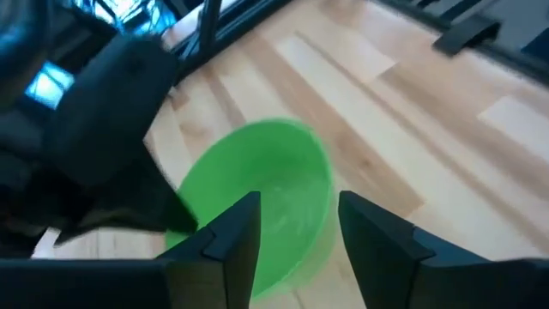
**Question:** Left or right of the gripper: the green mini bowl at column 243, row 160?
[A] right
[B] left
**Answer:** B

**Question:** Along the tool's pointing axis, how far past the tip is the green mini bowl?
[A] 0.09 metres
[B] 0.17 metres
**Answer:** A

